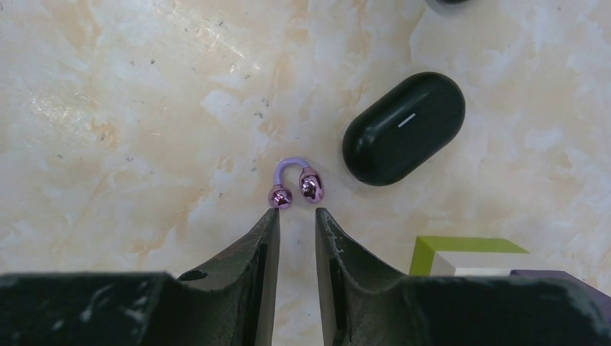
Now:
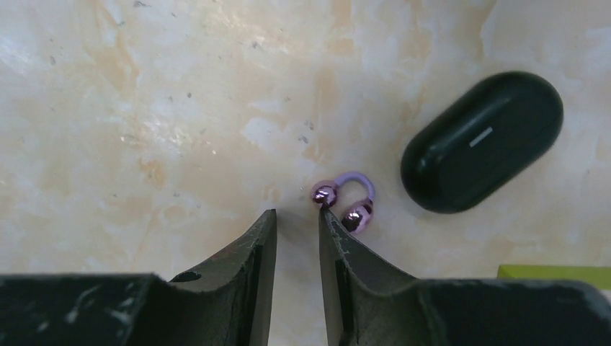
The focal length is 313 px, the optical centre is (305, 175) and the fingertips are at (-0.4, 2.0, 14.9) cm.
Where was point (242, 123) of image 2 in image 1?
[203, 94]
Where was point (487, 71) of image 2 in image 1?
[413, 71]
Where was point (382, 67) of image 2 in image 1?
[332, 58]
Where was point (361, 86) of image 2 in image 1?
[313, 73]
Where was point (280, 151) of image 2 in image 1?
[237, 124]
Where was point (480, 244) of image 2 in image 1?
[403, 217]
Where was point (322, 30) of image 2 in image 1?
[282, 19]
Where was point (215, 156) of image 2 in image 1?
[173, 124]
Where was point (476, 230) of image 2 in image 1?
[400, 204]
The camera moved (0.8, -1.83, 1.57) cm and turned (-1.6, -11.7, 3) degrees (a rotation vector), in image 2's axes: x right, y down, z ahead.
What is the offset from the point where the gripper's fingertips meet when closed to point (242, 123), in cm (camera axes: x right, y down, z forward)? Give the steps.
In image 1: (203, 94)
Lens distortion: small
With the camera's turn undone = (203, 94) rotated by (1.6, 11.7, -3) degrees = (266, 92)
Parallax in y = 92 - 123 = -31 px
Pixels from centre = 92 - 175 = -83 px
Depth = (focal length * move down - pixels from centre * move ahead) / parallax = (313 * (-1.83) - (-83) * 1.57) / (-31) = (-572.79 - (-130.31)) / (-31) = -442.48 / (-31) = 14.3 cm
Right of the camera = (x - centre x) * depth / focal length = (242 - 305) * 14.3 / 313 = -2.9 cm
Down from the camera = (y - centre y) * depth / focal length = (123 - 175) * 14.3 / 313 = -2.4 cm
Offset = (right, down, depth) - fingertips = (-2.9, -2.4, 14.3) - (-0.4, 2.0, 14.9) = (-2.5, -4.4, -0.6) cm
If I closed now, would that point be between the fingertips? no
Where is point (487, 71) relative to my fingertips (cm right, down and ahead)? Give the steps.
In image 1: (413, 71)
Lens distortion: small
With the camera's turn undone = (413, 71) rotated by (1.6, 11.7, -3) degrees = (486, 42)
Parallax in y = 42 - 71 = -29 px
Pixels from centre = 42 - 175 = -133 px
Depth = (focal length * move down - pixels from centre * move ahead) / parallax = (313 * (-1.83) - (-133) * 1.57) / (-29) = (-572.79 - (-208.81)) / (-29) = -363.98 / (-29) = 12.6 cm
Right of the camera = (x - centre x) * depth / focal length = (487 - 305) * 12.6 / 313 = 7.3 cm
Down from the camera = (y - centre y) * depth / focal length = (71 - 175) * 12.6 / 313 = -4.2 cm
Offset = (right, down, depth) - fingertips = (7.3, -4.2, 12.6) - (-0.4, 2.0, 14.9) = (7.7, -6.2, -2.3) cm
If I closed now, would that point be between the fingertips? no
